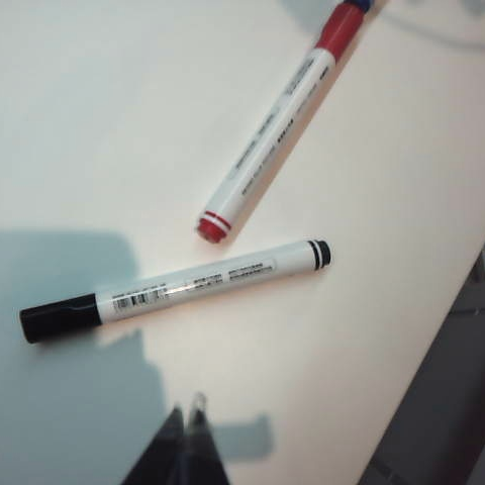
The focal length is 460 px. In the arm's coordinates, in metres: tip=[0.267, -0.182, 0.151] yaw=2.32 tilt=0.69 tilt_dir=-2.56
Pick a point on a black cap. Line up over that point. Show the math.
Black cap: pixel (51, 320)
Going straight down, the gripper lands at: (173, 368)
Gap right in the image ≈ -0.053 m
Gap up in the image ≈ 0.021 m
Image right, in the arm's axes = (cos(yaw), sin(yaw)) = (cos(2.32), sin(2.32)) = (-0.681, 0.732)
Image up, in the arm's axes = (-sin(yaw), cos(yaw)) = (-0.732, -0.681)
Move = gap right * image right + gap up * image up = -0.053 * (-0.681, 0.732) + 0.021 * (-0.732, -0.681) = (0.021, -0.053) m
New position = tip + move = (0.267, -0.182) + (0.021, -0.053) = (0.288, -0.235) m
Length of the move = sqrt(0.021^2 + (-0.053)^2) = 0.057 m
Lined up to begin with (within 0.02 m)? 0.057 >= 0.02, so no
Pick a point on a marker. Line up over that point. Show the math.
Marker: pixel (225, 206)
Going straight down, the gripper lands at: (173, 368)
Gap right in the image ≈ 0.021 m
Gap up in the image ≈ 0.076 m
Image right, in the arm's axes = (cos(yaw), sin(yaw)) = (cos(2.32), sin(2.32)) = (-0.681, 0.732)
Image up, in the arm's axes = (-sin(yaw), cos(yaw)) = (-0.732, -0.681)
Move = gap right * image right + gap up * image up = 0.021 * (-0.681, 0.732) + 0.076 * (-0.732, -0.681) = (-0.070, -0.036) m
New position = tip + move = (0.267, -0.182) + (-0.070, -0.036) = (0.197, -0.218) m
Length of the move = sqrt((-0.070)^2 + (-0.036)^2) = 0.079 m
Lined up to begin with (within 0.02 m)? 0.079 >= 0.02, so no
